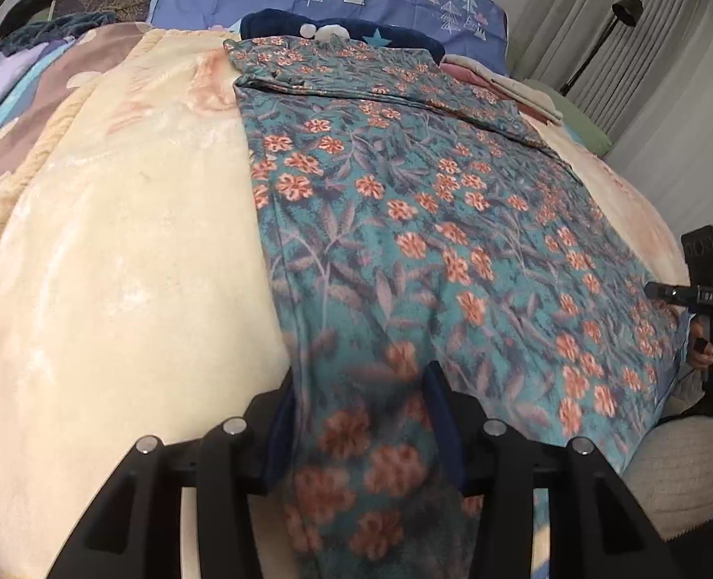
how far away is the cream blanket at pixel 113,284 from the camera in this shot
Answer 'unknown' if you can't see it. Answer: 4.0 inches
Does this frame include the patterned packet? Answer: no
